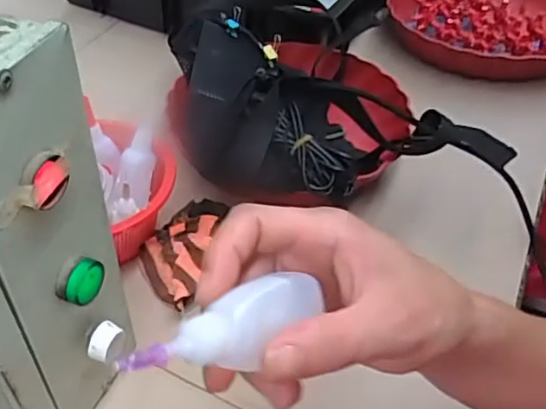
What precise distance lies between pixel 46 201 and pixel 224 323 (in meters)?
0.12

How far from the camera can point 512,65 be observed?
718 millimetres

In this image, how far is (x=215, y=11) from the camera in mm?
620

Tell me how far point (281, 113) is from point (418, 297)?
0.895 ft

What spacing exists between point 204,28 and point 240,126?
0.18 m

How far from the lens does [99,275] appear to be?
13.39 inches

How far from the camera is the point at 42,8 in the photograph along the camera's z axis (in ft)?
2.93

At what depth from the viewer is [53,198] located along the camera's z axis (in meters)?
0.28

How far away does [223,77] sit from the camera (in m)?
0.62

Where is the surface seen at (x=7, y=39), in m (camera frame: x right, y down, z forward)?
(-0.120, -0.075, 0.253)

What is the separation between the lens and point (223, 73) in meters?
0.62

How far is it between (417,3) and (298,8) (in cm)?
20.3

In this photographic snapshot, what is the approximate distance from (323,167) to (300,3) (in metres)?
0.26

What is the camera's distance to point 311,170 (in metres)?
0.49

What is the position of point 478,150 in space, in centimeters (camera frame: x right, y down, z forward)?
(16.4, -4.5, 52.8)

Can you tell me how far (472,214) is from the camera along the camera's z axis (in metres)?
0.58

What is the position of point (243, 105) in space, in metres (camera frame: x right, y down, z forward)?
(-0.026, -0.082, 0.494)
